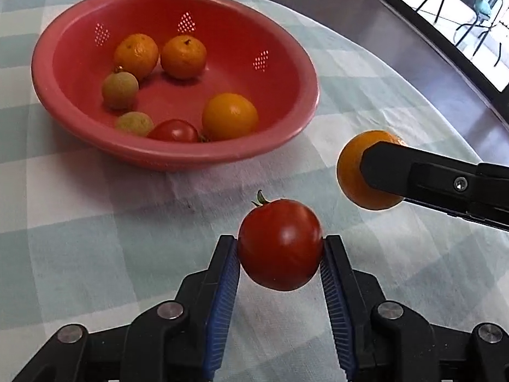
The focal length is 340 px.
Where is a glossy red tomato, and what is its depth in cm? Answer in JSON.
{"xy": [280, 252], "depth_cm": 10.9}
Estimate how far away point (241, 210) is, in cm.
21.0
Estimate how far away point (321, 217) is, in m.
0.228
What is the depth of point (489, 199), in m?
0.096
